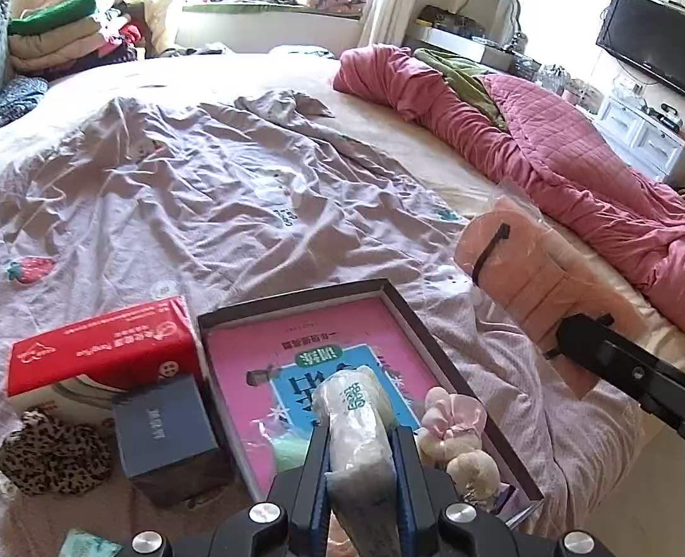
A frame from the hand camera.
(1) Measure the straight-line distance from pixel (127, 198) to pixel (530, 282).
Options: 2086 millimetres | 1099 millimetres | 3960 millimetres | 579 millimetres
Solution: 579 millimetres
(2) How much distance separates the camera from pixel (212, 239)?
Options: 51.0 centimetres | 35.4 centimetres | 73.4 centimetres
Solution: 51.0 centimetres
